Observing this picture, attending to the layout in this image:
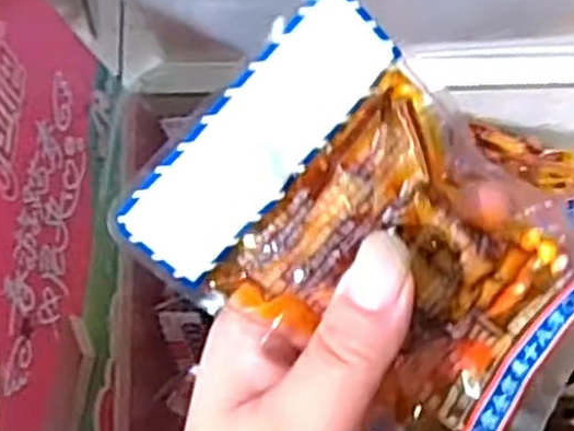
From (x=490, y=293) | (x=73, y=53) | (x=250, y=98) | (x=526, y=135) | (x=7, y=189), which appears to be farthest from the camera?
(x=526, y=135)

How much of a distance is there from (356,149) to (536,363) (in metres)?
0.087

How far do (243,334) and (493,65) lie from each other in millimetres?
312

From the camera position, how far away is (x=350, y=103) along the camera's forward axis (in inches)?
7.90

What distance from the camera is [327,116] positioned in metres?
0.201

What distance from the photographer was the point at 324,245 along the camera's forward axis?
0.204 meters

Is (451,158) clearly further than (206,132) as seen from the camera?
Yes

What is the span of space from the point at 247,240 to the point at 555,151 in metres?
0.364

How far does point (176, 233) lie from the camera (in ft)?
0.664

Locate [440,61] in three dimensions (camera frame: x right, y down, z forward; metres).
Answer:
(0.084, -0.084, 0.458)

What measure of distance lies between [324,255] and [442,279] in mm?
33

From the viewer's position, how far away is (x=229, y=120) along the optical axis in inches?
7.66

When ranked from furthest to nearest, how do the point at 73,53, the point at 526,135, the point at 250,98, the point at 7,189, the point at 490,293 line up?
the point at 526,135 > the point at 73,53 > the point at 7,189 > the point at 490,293 > the point at 250,98

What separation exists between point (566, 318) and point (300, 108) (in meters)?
0.103

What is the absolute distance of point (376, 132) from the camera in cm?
20.2

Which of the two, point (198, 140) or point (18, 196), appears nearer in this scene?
point (198, 140)

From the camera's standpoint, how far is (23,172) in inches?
14.34

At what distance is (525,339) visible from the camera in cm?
23.5

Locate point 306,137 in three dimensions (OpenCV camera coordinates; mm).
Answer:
(5, -19, 201)

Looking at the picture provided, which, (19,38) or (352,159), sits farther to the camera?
(19,38)

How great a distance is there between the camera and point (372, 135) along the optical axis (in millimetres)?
202

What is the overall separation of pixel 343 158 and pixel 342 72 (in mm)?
20

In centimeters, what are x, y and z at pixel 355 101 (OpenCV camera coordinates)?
(1.7, -2.7, 20.1)
